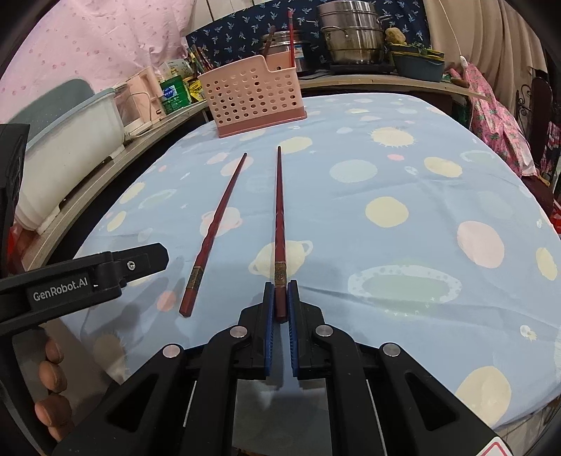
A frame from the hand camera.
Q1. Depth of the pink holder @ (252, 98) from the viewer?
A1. about 34.9 centimetres

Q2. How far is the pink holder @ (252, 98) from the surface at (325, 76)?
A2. about 52.5 centimetres

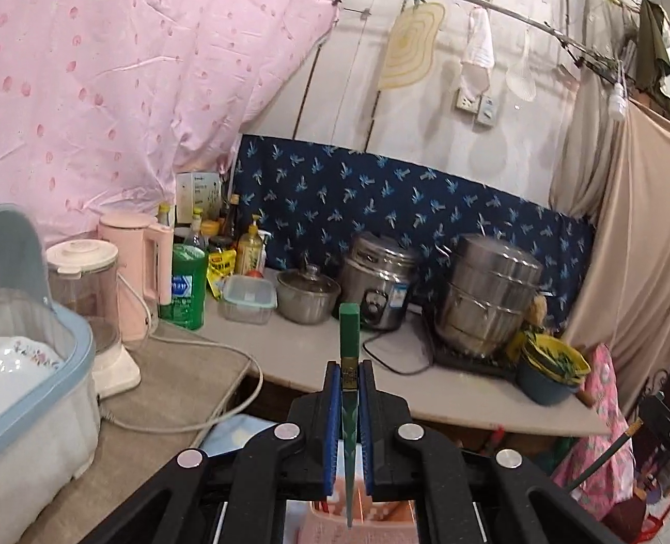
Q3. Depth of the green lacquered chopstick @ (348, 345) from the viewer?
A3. about 11.3 centimetres

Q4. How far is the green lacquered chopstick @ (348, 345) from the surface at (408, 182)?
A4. about 104.0 centimetres

